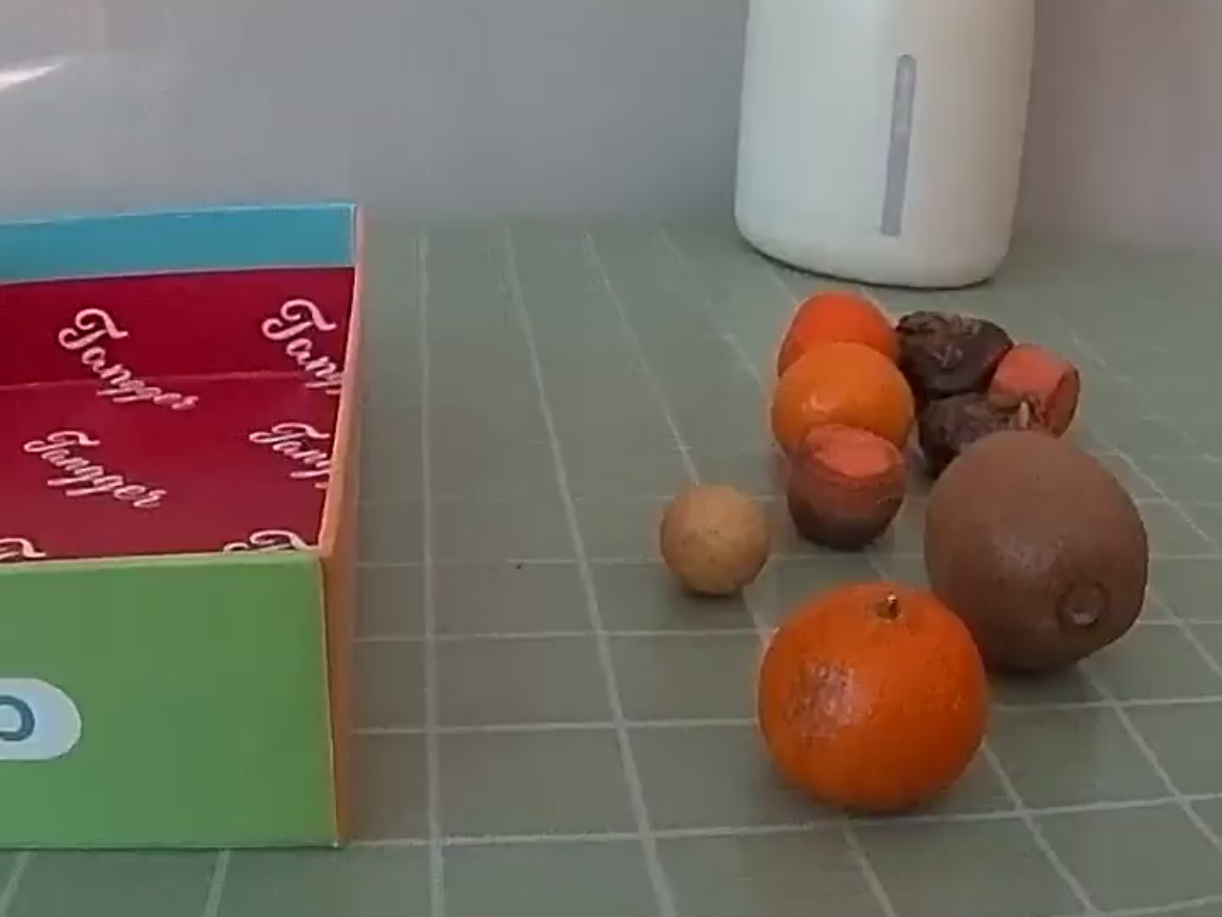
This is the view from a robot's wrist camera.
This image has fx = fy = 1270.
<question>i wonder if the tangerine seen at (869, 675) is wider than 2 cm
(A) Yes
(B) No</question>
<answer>A</answer>
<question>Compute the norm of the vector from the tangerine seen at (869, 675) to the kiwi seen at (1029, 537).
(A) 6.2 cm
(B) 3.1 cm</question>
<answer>A</answer>
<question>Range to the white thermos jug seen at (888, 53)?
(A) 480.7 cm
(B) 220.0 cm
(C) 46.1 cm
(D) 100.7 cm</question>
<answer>C</answer>
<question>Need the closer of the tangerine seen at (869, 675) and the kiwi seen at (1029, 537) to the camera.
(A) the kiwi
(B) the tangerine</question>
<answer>B</answer>
